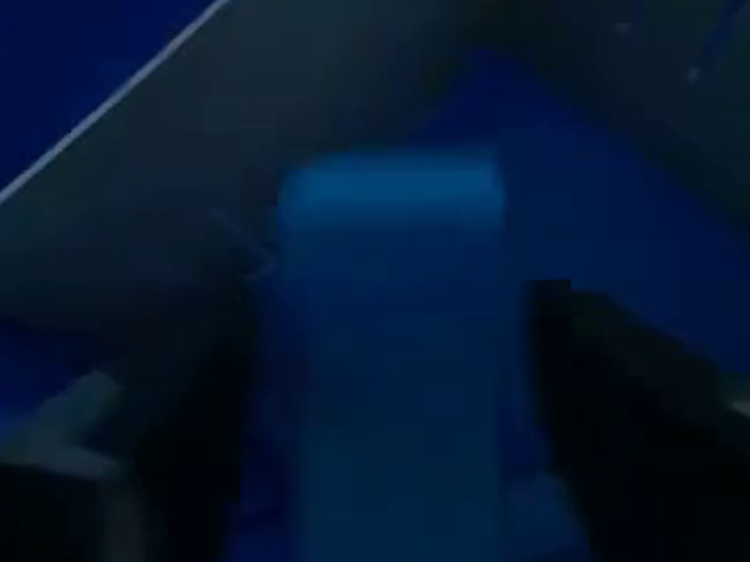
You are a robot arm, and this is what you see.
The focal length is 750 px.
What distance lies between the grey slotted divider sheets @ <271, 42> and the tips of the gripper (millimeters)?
141mm
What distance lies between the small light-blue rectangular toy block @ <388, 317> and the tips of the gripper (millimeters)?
6mm
